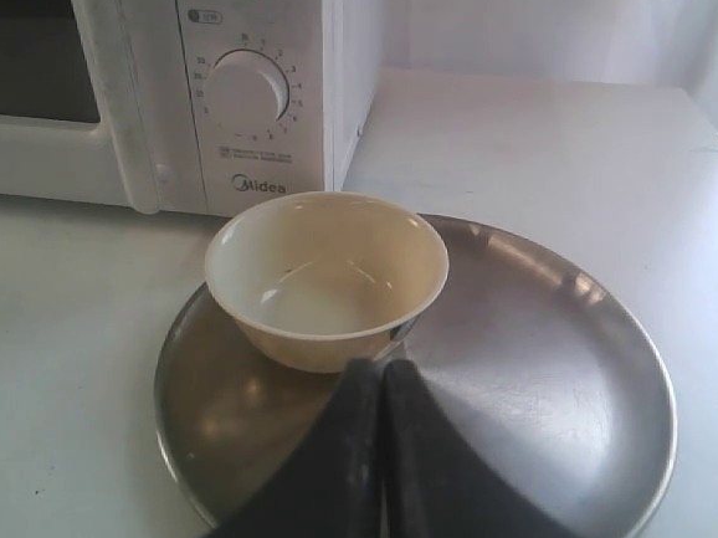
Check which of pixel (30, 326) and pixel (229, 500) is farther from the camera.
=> pixel (30, 326)
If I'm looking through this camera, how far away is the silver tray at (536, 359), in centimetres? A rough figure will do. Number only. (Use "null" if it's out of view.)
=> 33
